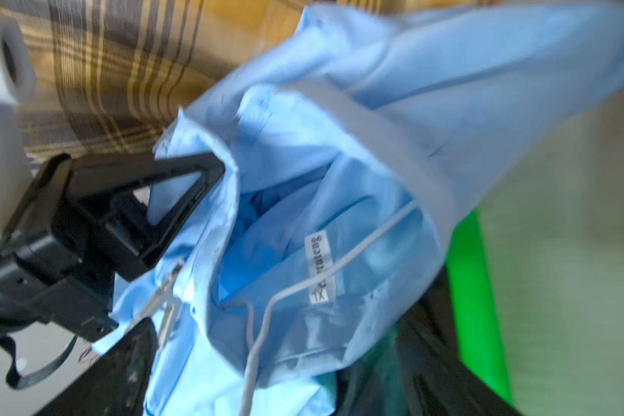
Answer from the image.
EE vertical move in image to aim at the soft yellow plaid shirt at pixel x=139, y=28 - up
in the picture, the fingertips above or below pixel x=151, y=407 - above
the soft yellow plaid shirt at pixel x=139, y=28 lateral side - left
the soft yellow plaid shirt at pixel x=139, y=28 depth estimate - 20.3 cm
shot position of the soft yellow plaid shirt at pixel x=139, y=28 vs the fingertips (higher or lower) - higher
